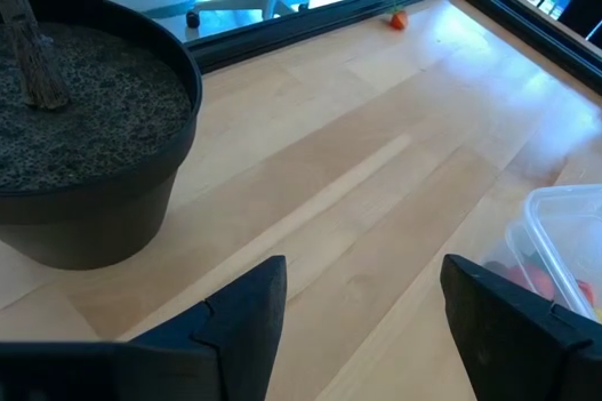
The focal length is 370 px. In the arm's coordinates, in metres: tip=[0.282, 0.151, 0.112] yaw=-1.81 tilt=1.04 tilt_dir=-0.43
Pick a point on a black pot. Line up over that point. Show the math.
Black pot: at (79, 226)
Going straight down, the gripper lands at: (271, 378)
Error right in the image ~ -0.098 m
Error up in the image ~ 0.035 m
Image right, in the arm's axes = (cos(yaw), sin(yaw)) = (cos(-1.81), sin(-1.81)) = (-0.237, -0.972)
Image up, in the arm's axes = (-sin(yaw), cos(yaw)) = (0.972, -0.237)
Move = error right * image right + error up * image up = -0.098 * (-0.237, -0.972) + 0.035 * (0.972, -0.237) = (0.057, 0.087) m
Goal = tip + move = (0.282, 0.151) + (0.057, 0.087) = (0.339, 0.238) m
Length of the move = sqrt(0.057**2 + 0.087**2) = 0.104 m
Lined up before the move (within 0.02 m)? 0.104 >= 0.02, so no
